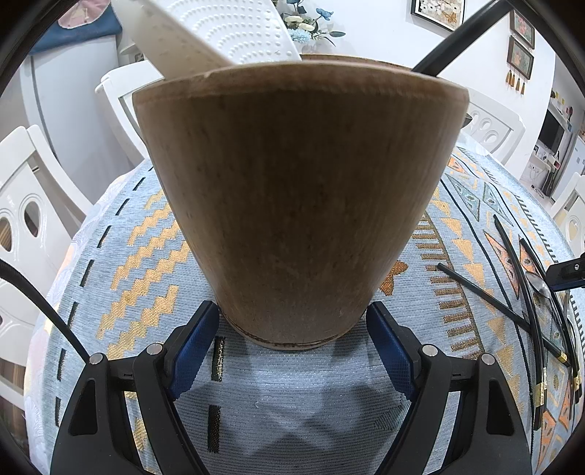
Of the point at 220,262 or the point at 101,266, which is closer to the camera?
the point at 220,262

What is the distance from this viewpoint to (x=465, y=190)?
0.740ft

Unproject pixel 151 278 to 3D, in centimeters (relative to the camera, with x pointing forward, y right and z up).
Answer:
(13.5, -9.6, -2.4)

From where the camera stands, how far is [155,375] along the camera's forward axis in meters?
0.06

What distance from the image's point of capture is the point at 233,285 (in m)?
0.07

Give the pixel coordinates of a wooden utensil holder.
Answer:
(300,204)

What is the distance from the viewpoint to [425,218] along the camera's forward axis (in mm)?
183

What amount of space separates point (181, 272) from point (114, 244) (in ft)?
0.26

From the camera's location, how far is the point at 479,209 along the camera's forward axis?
204 millimetres

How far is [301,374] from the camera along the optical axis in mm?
103

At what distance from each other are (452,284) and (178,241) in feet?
0.69

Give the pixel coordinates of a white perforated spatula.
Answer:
(227, 33)

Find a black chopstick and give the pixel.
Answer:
(456, 40)

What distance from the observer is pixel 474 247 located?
0.532ft

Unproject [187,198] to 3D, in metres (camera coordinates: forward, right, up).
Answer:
(0.047, -0.023, 0.010)

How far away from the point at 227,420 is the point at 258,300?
7.3cm

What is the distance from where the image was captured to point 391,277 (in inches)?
5.61

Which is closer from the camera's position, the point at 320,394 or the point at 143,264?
the point at 320,394

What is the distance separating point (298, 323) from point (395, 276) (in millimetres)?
93
